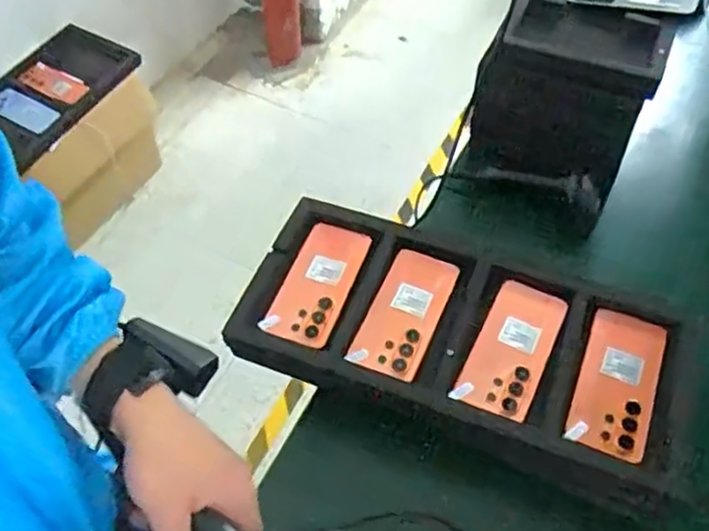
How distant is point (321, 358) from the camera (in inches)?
28.28

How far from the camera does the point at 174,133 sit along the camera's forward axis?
207.9cm

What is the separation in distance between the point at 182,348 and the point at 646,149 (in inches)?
34.56

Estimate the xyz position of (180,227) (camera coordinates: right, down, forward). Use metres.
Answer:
(-0.524, -0.116, 2.014)

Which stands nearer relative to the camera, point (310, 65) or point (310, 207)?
point (310, 207)

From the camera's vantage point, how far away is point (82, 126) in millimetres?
1537

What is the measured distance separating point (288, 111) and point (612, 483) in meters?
1.723

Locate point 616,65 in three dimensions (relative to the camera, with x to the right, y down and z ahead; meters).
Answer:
(0.351, -0.268, 0.894)

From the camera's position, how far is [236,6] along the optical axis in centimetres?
222.4

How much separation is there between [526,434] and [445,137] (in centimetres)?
151.6

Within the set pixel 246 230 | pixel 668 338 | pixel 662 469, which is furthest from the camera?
pixel 246 230

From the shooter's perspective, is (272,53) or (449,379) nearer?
(449,379)

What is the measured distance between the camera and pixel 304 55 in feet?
7.353

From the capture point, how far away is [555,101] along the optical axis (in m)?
0.922

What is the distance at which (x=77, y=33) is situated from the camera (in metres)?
1.616

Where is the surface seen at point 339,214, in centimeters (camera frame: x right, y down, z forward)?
(-1.8, -6.4, 83.9)

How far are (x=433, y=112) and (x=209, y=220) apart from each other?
81.7 cm

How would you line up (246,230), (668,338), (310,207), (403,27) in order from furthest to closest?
(403,27)
(246,230)
(310,207)
(668,338)

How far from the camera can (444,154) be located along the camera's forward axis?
2069 mm

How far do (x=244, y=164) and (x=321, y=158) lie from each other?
0.802ft

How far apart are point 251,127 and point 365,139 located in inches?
14.40

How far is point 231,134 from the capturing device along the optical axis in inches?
83.05

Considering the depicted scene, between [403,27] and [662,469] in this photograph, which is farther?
[403,27]
